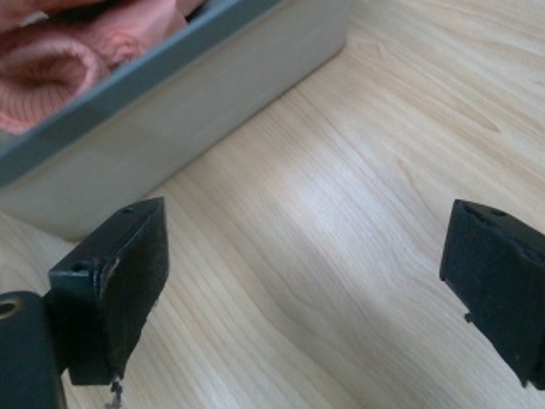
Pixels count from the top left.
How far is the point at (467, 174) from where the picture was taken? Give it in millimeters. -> Estimated at 211 mm.
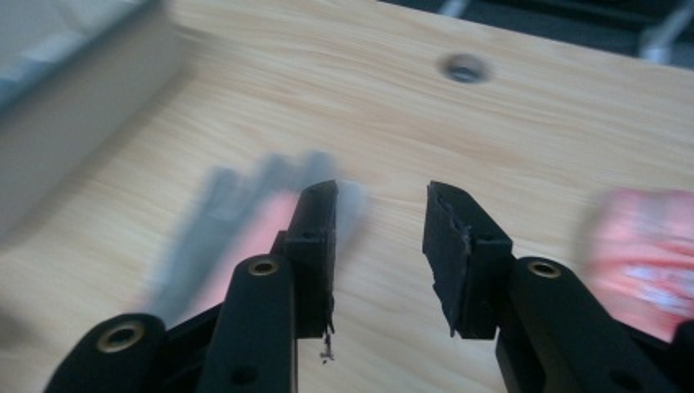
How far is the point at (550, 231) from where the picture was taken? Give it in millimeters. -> Estimated at 257 mm.
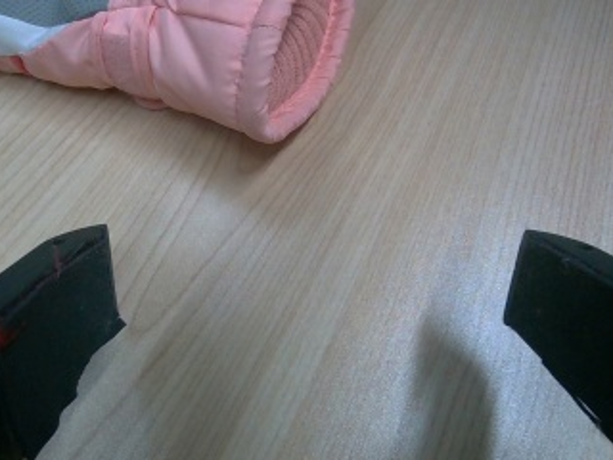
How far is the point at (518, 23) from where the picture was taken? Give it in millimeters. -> Estimated at 177 mm.
